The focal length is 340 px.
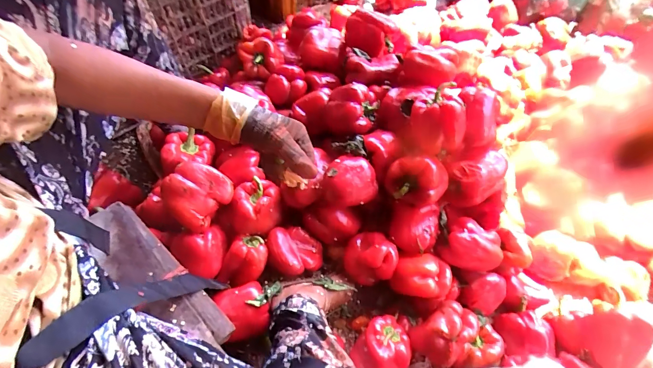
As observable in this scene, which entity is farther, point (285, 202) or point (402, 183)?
point (285, 202)

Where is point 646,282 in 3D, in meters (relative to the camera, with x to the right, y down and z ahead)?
(0.599, 0.184, 0.632)

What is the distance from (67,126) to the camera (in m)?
0.413

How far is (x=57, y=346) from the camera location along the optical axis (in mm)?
302

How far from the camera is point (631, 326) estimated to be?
0.524 meters

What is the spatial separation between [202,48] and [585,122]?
0.890m

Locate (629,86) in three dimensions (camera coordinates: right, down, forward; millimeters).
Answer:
(754, -242, 841)

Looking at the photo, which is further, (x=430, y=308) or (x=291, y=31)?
(x=291, y=31)

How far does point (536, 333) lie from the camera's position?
579 mm

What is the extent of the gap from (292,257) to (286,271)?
0.091 ft

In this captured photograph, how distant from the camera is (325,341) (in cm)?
41.1

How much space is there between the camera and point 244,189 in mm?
618

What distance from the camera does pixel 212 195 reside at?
57.7 cm

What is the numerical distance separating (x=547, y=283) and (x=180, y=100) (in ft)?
2.387

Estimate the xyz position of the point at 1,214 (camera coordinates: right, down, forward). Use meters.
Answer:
(-0.234, 0.022, 0.243)

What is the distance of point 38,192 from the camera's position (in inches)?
14.29

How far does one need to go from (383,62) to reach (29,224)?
24.03 inches

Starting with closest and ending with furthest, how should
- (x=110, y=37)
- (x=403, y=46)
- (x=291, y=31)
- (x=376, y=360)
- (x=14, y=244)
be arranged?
1. (x=14, y=244)
2. (x=110, y=37)
3. (x=376, y=360)
4. (x=403, y=46)
5. (x=291, y=31)

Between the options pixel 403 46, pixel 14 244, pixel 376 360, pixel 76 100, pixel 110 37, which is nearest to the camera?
pixel 14 244

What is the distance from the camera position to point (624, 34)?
91.5 centimetres

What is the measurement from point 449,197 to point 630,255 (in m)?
0.419

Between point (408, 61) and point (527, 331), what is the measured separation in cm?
51.4

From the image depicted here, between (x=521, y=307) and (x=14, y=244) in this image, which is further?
(x=521, y=307)
